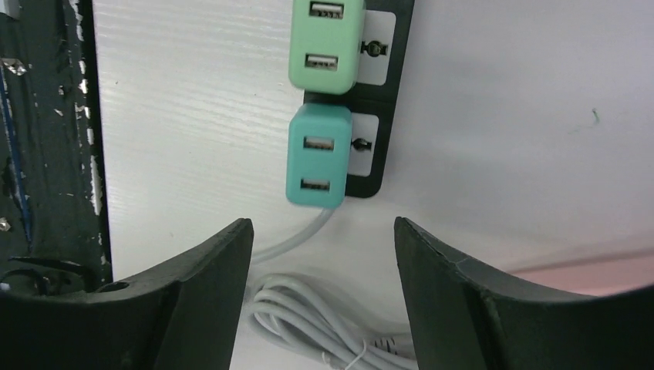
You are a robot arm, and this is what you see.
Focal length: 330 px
(1) The length of the teal plug at (315, 154) is what? [inches] Digits only.
Solution: 1.8
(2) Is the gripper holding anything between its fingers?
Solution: No
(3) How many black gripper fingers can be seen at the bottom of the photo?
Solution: Two
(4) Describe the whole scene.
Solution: A black strip holding green and teal blocks with rectangular slots lies on a pale surface, with a bundle of light-coloured cable below it. Two dark gripper fingers reach in from the bottom edge. A dark, worn-looking area runs down the left side, and something pink shows at the lower right.
(5) Width across the teal plug at (315, 154), please. [inches] Digits only.
Solution: 1.0
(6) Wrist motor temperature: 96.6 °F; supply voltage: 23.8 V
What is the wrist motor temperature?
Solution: The wrist motor temperature is 96.6 °F.
